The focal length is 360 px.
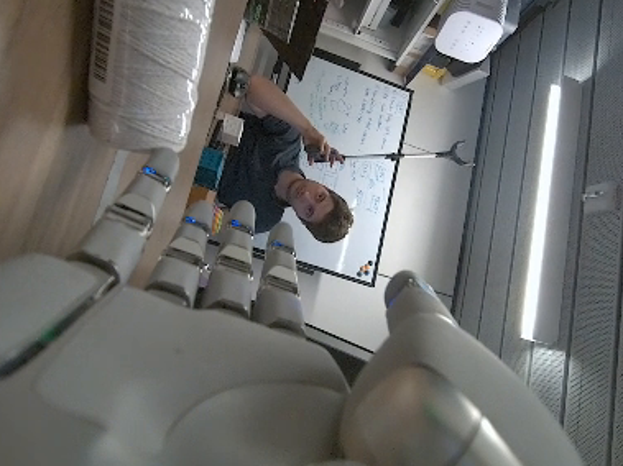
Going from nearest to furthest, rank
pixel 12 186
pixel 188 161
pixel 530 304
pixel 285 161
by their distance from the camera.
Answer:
1. pixel 12 186
2. pixel 188 161
3. pixel 285 161
4. pixel 530 304

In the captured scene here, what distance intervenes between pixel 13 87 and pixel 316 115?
2135 mm

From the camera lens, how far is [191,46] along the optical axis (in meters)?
0.161

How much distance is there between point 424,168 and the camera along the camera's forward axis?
2463mm

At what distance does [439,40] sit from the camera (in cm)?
196.0

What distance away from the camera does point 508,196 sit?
86.20 inches

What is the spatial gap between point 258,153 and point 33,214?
4.330 feet

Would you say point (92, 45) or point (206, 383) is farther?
point (92, 45)

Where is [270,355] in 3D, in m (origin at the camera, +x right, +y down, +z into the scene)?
(-0.008, 0.022, 0.072)

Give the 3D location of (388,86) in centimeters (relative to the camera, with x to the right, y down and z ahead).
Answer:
(47.9, -85.7, 229.2)

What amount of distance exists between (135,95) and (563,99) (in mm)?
2228

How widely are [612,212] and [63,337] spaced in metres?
2.007

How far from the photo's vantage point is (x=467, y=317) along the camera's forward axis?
7.393 feet

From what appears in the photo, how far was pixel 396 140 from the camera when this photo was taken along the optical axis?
226.1cm

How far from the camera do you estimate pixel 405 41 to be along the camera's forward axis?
91.72 inches

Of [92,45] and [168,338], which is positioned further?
[92,45]

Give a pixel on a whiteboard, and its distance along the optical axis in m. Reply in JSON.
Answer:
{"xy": [357, 125], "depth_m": 2.218}

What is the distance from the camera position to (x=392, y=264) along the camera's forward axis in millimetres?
2344
